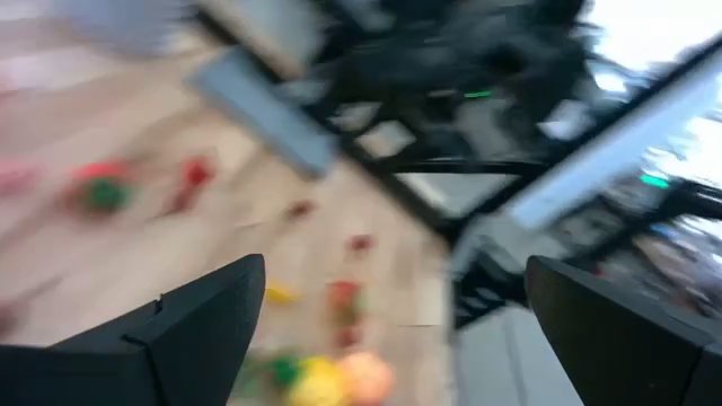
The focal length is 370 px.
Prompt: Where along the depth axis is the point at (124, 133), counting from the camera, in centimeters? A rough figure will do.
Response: 39 centimeters

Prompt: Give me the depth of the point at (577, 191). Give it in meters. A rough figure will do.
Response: 3.55 meters

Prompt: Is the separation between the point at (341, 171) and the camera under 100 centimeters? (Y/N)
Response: Y

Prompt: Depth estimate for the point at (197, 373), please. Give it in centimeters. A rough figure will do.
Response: 7 centimeters

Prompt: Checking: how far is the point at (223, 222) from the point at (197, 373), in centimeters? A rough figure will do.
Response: 36 centimeters

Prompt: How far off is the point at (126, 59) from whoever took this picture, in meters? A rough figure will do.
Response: 0.46 meters

